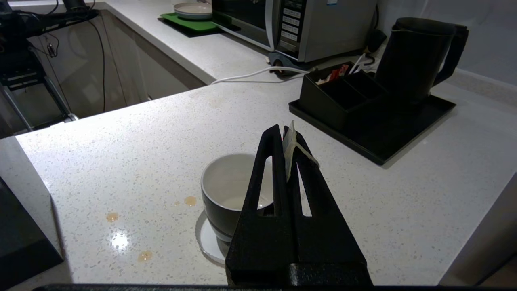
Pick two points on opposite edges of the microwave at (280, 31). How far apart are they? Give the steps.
Real size ~ 50.6 cm
Opposite edges: (224, 31), (369, 31)
Size in pixels = 369 - 224 = 145 px
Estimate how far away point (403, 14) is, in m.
0.81
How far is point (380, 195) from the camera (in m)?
0.42
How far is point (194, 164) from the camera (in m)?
0.45
